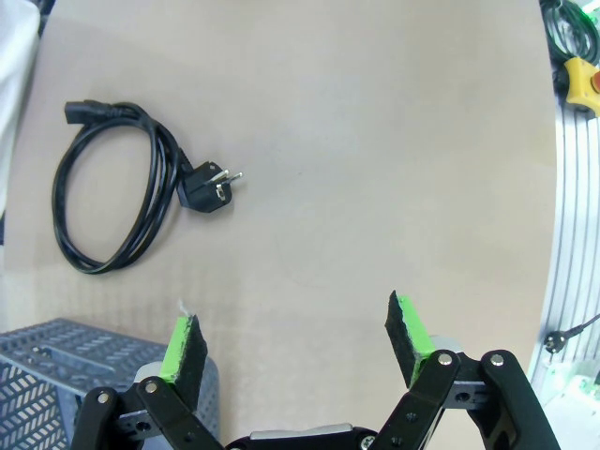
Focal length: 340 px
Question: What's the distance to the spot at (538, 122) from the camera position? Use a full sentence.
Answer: From the look of it, the spot at (538, 122) is 26.8 cm from the camera.

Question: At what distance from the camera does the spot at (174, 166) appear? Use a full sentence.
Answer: The estimated depth of the spot at (174, 166) from the camera is 26.4 cm.

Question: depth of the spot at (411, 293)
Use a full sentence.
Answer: The range from the camera to the spot at (411, 293) is 27.7 cm.

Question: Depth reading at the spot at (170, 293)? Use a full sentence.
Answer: The spot at (170, 293) lies at roughly 28.6 cm from the camera.

